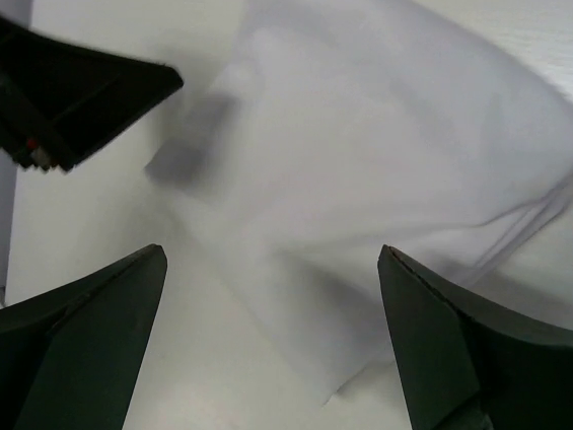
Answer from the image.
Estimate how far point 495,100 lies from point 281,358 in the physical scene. about 211 millimeters
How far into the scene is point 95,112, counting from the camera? about 212 millimeters
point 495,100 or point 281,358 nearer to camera point 495,100
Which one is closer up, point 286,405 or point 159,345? point 286,405
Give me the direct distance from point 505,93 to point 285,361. about 215 millimeters
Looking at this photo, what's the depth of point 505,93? about 186 millimeters
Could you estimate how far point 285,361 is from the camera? about 282 millimeters
